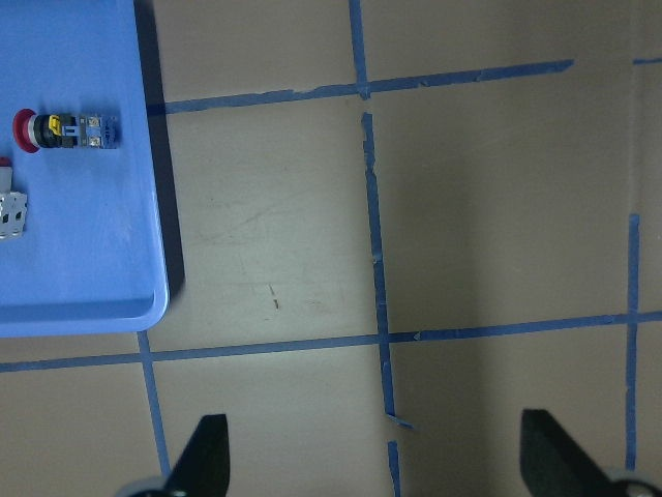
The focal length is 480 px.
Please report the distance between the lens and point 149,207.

That's 431 mm.

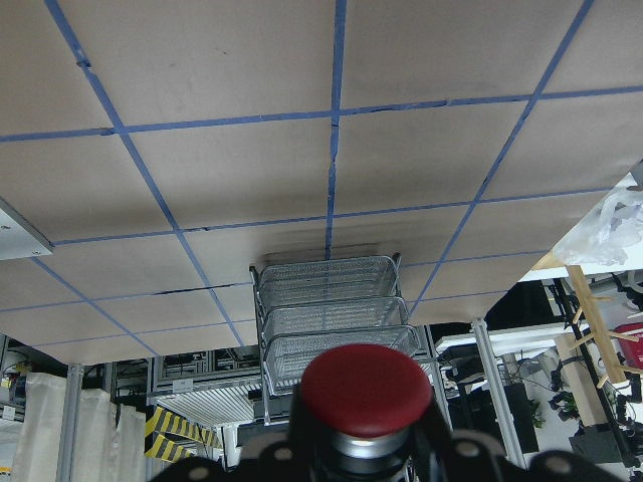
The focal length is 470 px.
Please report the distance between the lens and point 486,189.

That's 731 mm.

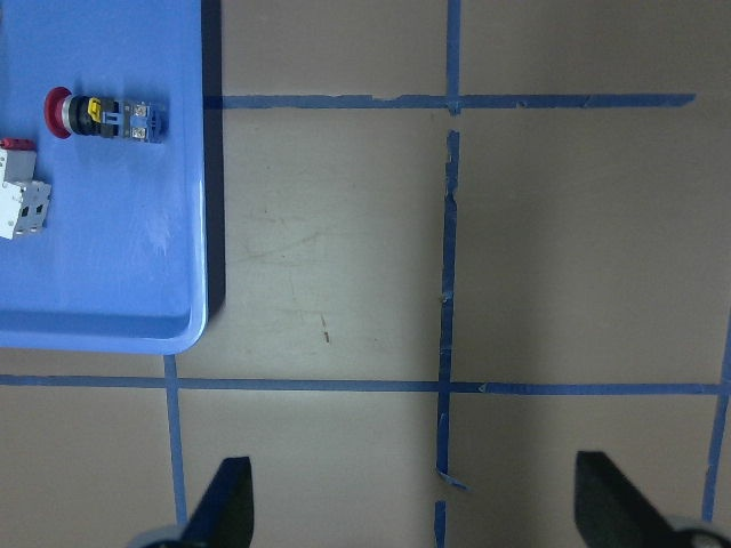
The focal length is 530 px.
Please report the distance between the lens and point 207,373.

That's 467 mm.

